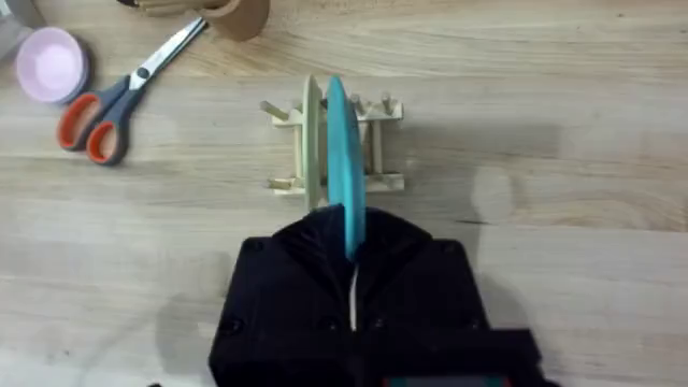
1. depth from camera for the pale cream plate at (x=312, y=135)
~0.273 m
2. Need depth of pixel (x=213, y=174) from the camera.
~0.408 m
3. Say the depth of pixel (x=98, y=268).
~0.425 m
